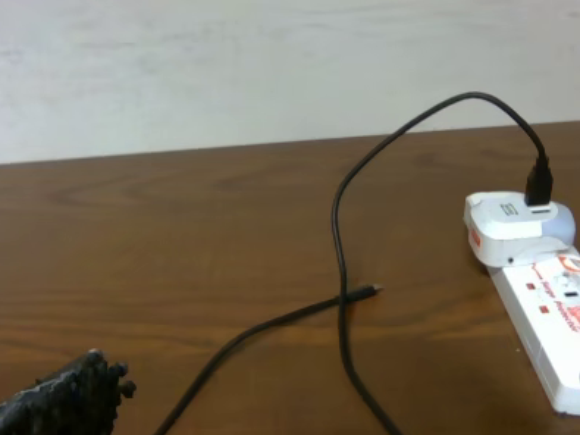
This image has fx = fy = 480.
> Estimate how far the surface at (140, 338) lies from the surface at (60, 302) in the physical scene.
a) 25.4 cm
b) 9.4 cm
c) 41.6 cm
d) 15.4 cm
b
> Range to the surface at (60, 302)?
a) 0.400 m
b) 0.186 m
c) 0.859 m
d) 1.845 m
a
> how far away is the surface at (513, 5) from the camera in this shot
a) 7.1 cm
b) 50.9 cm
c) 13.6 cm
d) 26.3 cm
b
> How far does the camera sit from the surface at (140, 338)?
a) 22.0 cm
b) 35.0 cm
b
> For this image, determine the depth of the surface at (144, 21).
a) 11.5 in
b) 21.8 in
b
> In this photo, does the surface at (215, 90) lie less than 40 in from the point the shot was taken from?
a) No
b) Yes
b
